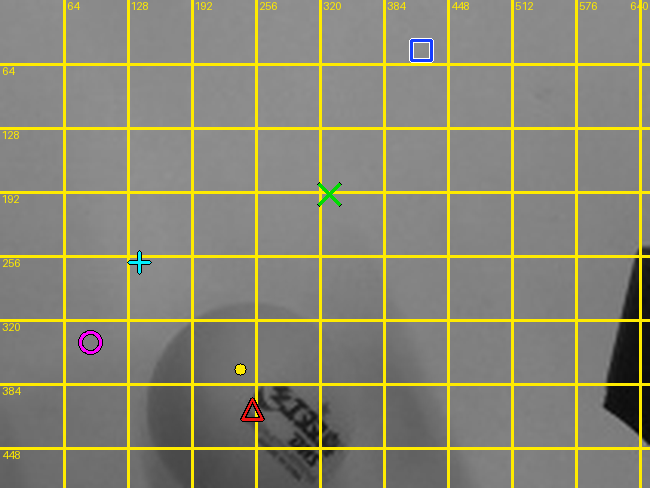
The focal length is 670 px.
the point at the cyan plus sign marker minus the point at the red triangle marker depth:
1.9 inches
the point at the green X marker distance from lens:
6.5 inches
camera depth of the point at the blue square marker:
7.2 inches
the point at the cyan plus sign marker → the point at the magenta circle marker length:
0.9 inches
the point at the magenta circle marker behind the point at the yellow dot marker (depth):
1.5 inches
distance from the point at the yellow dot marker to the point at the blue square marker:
4.3 inches
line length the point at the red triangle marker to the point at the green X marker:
2.8 inches
